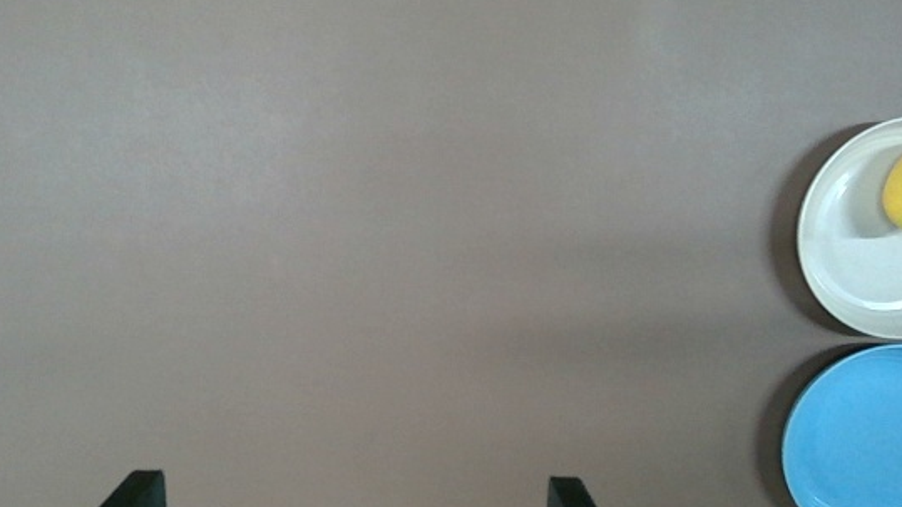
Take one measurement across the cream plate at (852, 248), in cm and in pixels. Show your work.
Physical size: about 17.4 cm
Opposite edges: (862, 133), (862, 330)
Apparent size = 330 - 133 = 197 px
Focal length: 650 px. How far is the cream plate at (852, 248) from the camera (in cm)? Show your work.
Depth = focal length * physical size / apparent size = 650 * 17.4 / 197 = 57.4 cm
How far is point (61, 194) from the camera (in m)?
0.572
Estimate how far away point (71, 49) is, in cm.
55.7
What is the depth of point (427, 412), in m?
0.595
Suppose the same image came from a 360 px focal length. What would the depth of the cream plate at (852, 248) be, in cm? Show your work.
Depth = focal length * physical size / apparent size = 360 * 17.4 / 197 = 31.8 cm
